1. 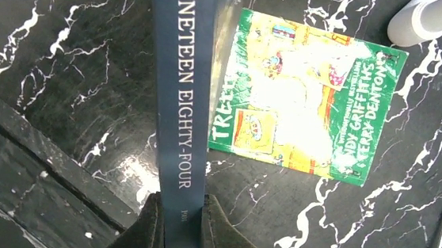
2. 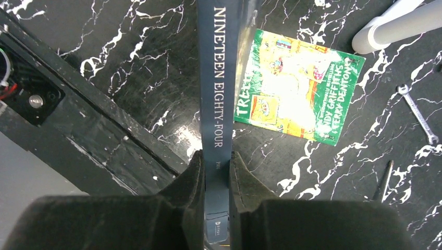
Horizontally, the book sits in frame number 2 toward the right.
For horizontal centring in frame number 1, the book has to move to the left.
